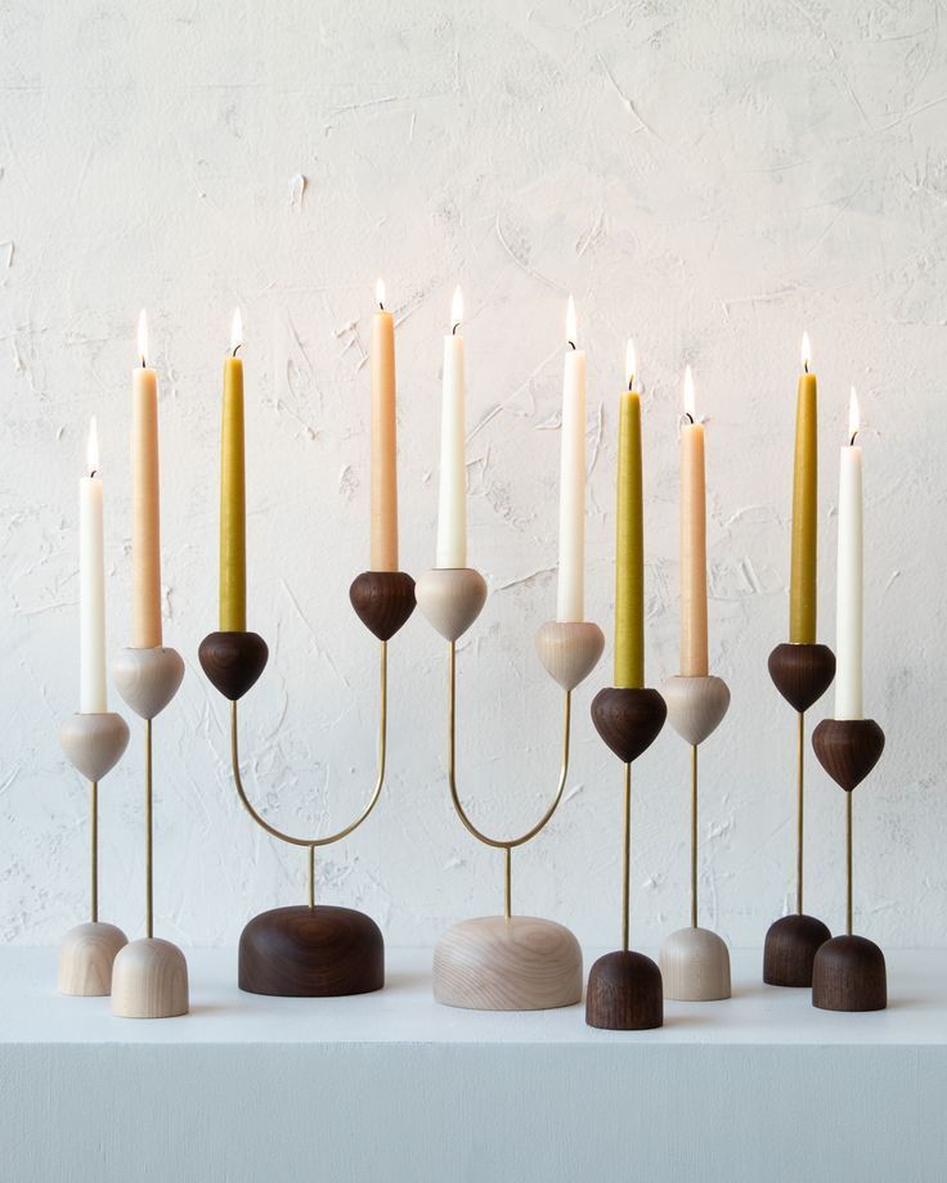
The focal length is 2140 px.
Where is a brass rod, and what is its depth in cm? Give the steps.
Pixel: (149, 827)
Opposite edges: (147, 719), (149, 938)
Size in pixels = sqrt((149 - 147)^2 + (938 - 719)^2) = 219 px
Actual size: about 16.6 cm
Depth = focal length * actual size / size in pixels = 2140 * 16.6 / 219 = 162.2 cm
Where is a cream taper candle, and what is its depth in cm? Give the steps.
Pixel: (144, 502)
Opposite edges: (142, 309), (147, 648)
Size in pixels = sqrt((147 - 142)^2 + (648 - 309)^2) = 339 px
Actual size: about 26.0 cm
Depth = focal length * actual size / size in pixels = 2140 * 26.0 / 339 = 164.1 cm
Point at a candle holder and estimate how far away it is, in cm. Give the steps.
Pixel: (506, 938)
Opposite edges: (475, 571), (514, 1007)
Size in pixels = sqrt((514 - 475)^2 + (1007 - 571)^2) = 438 px
Actual size: about 33.1 cm
Depth = focal length * actual size / size in pixels = 2140 * 33.1 / 438 = 161.7 cm
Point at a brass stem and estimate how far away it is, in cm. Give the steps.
Pixel: (453, 774)
Opposite edges: (453, 641), (510, 913)
Size in pixels = sqrt((510 - 453)^2 + (913 - 641)^2) = 278 px
Actual size: about 21.3 cm
Depth = focal length * actual size / size in pixels = 2140 * 21.3 / 278 = 164.0 cm
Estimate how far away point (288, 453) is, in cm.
186.1
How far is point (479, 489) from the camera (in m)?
1.856
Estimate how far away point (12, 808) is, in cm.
184.5
